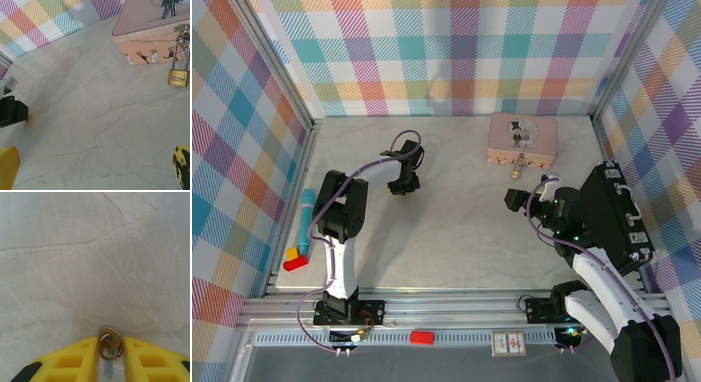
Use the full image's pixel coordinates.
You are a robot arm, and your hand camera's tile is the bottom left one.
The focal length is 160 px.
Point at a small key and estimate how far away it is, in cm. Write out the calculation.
Location: (110, 343)
Edges: (110, 328), (110, 360)
Apparent span = 360 − 328 = 32 px
Physical span ≈ 1.8 cm
Distance from the camera = focal length × physical span ÷ apparent span = 160 × 1.8 ÷ 32 = 9.0 cm
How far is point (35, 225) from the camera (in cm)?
8.9
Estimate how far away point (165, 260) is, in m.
0.087
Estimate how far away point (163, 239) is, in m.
0.086
